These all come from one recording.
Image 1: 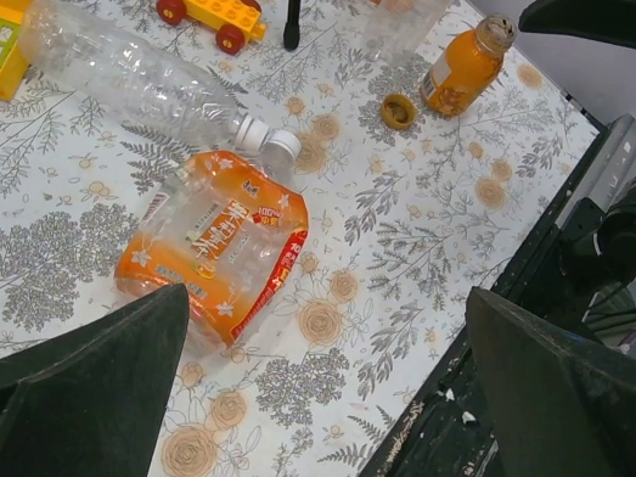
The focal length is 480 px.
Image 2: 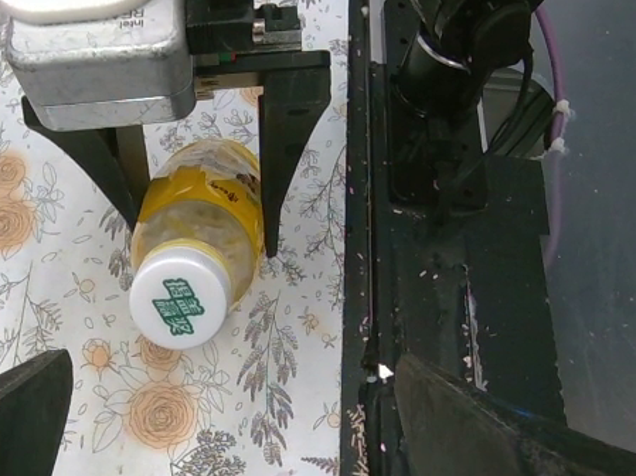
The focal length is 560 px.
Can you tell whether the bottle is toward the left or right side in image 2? left
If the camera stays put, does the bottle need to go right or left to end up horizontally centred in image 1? left
